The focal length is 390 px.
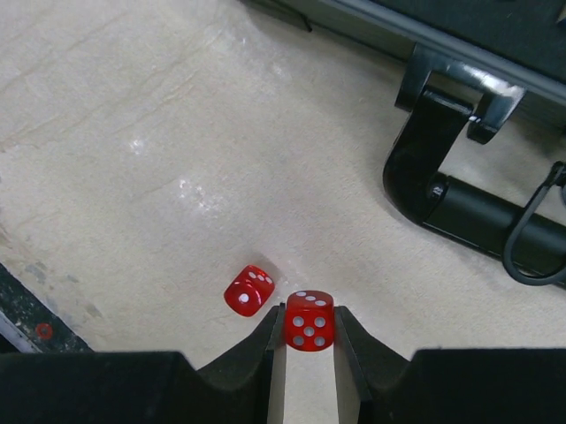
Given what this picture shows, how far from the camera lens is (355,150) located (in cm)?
17.2

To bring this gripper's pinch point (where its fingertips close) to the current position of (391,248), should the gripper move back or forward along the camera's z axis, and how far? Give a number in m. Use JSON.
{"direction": "forward", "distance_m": 0.031}

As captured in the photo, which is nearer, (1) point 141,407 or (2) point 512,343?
(1) point 141,407

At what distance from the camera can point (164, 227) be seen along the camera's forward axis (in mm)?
196

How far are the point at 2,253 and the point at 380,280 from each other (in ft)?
0.657

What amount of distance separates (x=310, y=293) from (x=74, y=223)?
13.4 cm

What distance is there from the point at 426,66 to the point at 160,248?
149 mm

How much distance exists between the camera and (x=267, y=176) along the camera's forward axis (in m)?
0.182

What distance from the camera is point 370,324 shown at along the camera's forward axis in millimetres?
184

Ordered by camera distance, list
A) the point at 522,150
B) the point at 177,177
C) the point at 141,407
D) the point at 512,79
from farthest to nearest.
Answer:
the point at 177,177
the point at 522,150
the point at 512,79
the point at 141,407

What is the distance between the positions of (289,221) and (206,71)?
0.258 ft

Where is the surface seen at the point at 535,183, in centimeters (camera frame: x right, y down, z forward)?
(11.0, -1.3, 15.7)

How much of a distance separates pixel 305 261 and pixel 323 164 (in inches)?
1.86

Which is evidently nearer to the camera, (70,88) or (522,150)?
(522,150)

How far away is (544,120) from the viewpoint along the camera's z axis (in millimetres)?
131

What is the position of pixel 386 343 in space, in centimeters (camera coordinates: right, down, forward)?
(5.1, 6.4, 18.4)

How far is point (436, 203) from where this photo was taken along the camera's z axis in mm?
147

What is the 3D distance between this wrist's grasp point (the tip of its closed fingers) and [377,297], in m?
0.050

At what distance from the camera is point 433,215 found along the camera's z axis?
5.95 inches

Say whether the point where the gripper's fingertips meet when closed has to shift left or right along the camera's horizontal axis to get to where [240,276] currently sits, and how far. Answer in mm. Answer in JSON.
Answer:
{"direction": "left", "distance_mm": 30}

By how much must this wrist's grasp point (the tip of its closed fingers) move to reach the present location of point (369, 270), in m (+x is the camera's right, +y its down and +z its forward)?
(0.031, -0.010, 0.034)

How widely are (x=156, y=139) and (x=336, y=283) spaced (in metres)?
0.111

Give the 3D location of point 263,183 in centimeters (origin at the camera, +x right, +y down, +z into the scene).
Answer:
(-0.9, -1.4, 18.3)

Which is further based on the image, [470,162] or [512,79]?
[470,162]

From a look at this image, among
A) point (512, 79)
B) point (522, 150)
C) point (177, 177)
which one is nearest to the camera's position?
point (512, 79)

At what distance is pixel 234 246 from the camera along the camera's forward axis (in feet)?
0.626

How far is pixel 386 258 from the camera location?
0.581ft
